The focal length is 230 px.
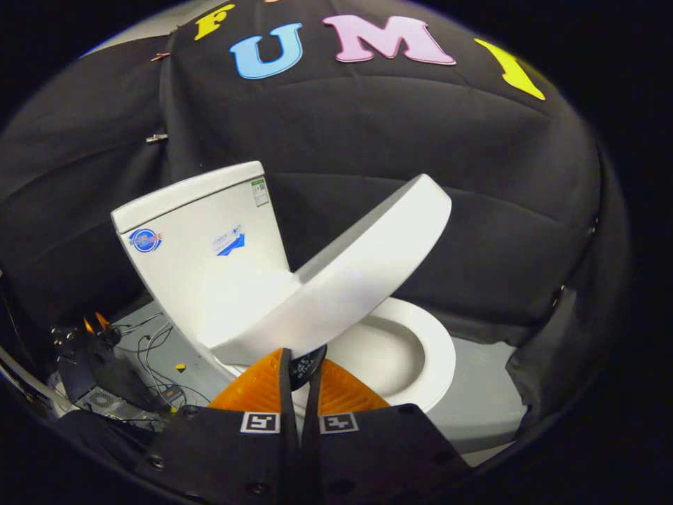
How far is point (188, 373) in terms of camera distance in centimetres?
63.6

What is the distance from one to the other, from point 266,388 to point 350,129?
2.284 ft

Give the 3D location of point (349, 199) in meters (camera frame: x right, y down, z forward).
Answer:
(0.044, -0.191, 0.709)

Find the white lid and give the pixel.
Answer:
[351, 273]

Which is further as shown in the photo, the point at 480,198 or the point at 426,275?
the point at 426,275

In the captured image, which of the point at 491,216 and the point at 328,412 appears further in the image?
the point at 491,216

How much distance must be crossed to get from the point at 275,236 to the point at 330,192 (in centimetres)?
29.3

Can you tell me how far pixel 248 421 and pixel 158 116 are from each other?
1409mm

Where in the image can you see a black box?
(102,368)

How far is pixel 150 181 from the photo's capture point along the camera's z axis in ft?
2.62

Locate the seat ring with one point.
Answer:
(418, 354)

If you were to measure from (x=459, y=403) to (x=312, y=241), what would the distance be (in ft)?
2.66

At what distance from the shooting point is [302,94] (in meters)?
0.56

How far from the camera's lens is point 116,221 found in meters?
0.22

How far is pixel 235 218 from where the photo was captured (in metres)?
0.42

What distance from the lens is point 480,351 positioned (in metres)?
0.57

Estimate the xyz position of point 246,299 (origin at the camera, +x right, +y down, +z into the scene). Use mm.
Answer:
(-196, 119, 467)

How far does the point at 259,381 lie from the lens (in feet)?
0.29

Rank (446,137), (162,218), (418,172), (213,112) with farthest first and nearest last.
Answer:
(213,112) → (418,172) → (446,137) → (162,218)

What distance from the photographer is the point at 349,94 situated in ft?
1.68
